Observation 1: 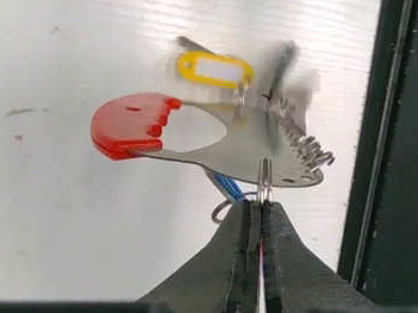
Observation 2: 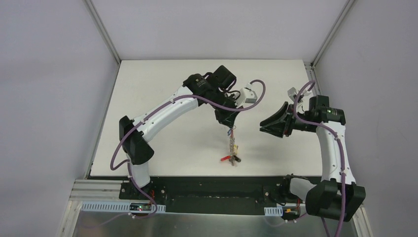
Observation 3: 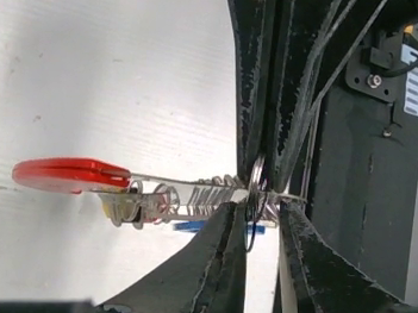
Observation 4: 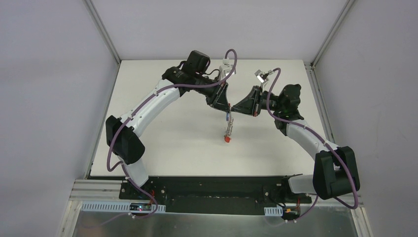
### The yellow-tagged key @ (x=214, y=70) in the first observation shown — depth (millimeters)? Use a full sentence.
The depth at the yellow-tagged key @ (x=214, y=70) in the first observation shown is 348 millimetres.

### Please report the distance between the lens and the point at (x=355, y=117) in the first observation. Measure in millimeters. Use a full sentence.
The point at (x=355, y=117) in the first observation has a depth from the camera of 371 millimetres.

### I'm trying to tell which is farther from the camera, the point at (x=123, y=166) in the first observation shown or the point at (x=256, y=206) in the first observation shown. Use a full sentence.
Checking the point at (x=123, y=166) in the first observation shown against the point at (x=256, y=206) in the first observation shown, the farther from the camera turns out to be the point at (x=123, y=166) in the first observation shown.

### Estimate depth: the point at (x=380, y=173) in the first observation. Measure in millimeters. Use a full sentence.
The point at (x=380, y=173) in the first observation appears at a camera distance of 392 millimetres.

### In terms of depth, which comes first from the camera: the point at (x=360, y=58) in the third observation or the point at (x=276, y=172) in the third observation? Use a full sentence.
In the comparison between the point at (x=360, y=58) in the third observation and the point at (x=276, y=172) in the third observation, the closer to the camera is the point at (x=276, y=172) in the third observation.

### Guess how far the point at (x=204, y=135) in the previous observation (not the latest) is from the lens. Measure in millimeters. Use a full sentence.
The range from the camera to the point at (x=204, y=135) in the previous observation (not the latest) is 429 millimetres.

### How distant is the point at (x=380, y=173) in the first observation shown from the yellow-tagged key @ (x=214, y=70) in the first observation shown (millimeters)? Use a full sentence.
In the real scene, the yellow-tagged key @ (x=214, y=70) in the first observation shown and the point at (x=380, y=173) in the first observation shown are separated by 153 millimetres, point to point.

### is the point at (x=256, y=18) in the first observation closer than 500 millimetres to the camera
yep

